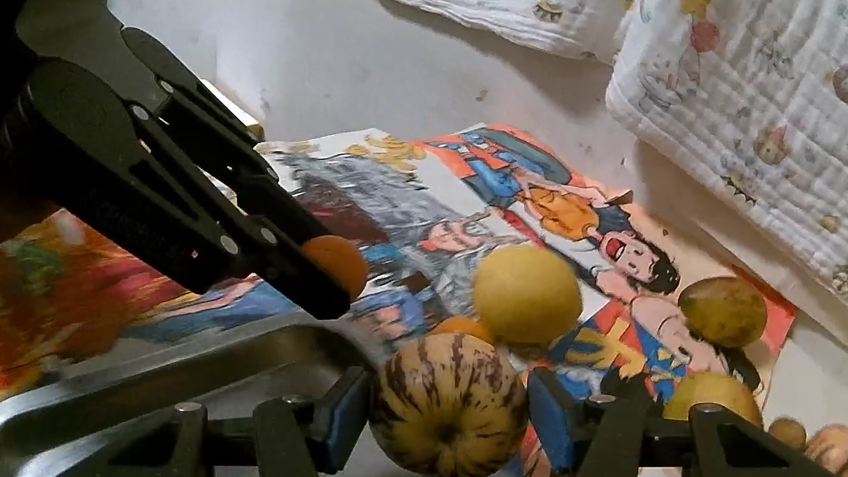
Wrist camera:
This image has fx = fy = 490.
1. For this photo, is the striped melon-like fruit at x=448, y=404 or the lemon at x=525, y=289 closer to the camera?
the striped melon-like fruit
2. Quick check: width of the lemon at x=525, y=289, in cm? Roughly is fine.
around 6 centimeters
